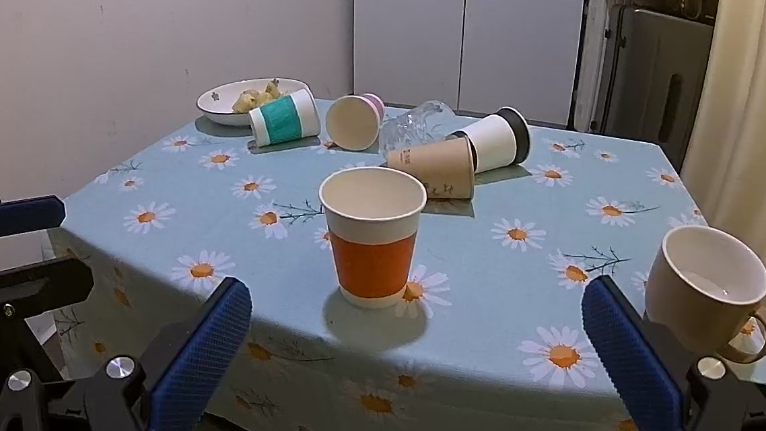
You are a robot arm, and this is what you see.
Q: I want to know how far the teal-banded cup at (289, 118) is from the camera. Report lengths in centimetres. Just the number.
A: 55.3
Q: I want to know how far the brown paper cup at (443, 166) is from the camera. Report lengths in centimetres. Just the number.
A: 42.4
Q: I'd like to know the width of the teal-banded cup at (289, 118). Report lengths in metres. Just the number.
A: 0.061
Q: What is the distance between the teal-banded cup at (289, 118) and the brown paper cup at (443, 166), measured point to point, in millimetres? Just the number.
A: 249
